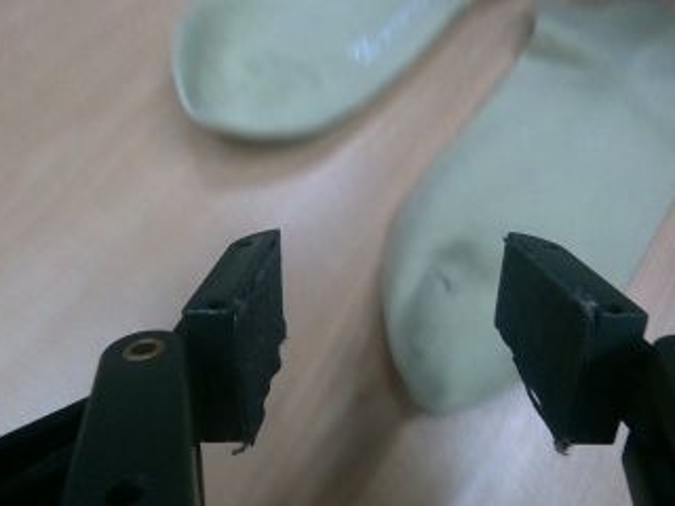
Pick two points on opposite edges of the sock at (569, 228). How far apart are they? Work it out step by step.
True size ≈ 7.6 cm
Endpoints: (460, 138), (629, 278)
Apparent size = √((629 − 460)² + (278 − 138)²) = 219 px
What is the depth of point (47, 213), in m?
0.148
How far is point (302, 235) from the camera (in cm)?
15.2
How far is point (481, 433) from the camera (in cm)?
13.0
